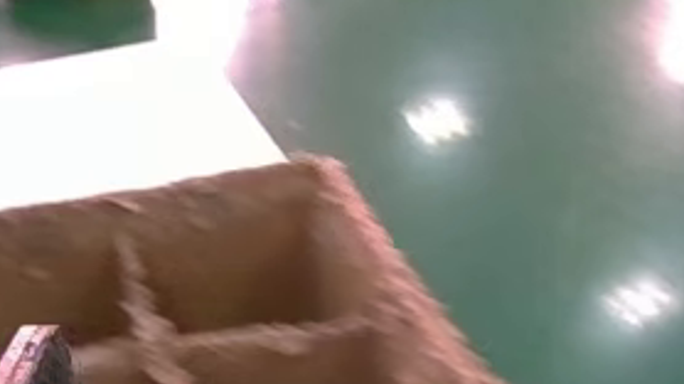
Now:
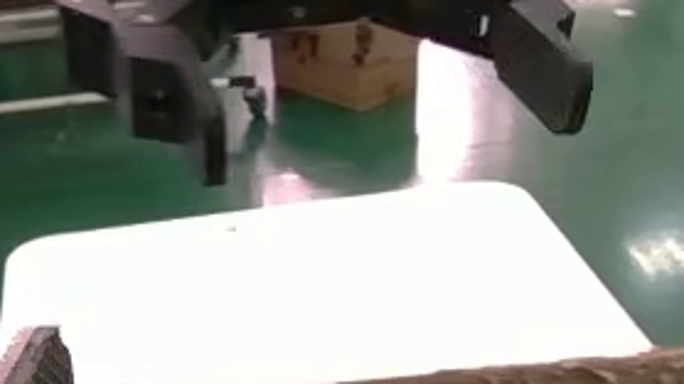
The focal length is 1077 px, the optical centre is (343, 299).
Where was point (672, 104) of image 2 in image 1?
out of view
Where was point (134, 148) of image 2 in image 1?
out of view
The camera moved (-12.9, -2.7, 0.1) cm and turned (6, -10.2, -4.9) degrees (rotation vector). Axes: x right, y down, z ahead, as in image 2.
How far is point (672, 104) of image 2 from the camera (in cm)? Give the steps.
Match in image 1: out of view, so can't triangulate
Estimated depth ≈ 315.8 cm
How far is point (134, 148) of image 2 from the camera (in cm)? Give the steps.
Match in image 1: out of view, so can't triangulate
Estimated depth ≈ 302.6 cm
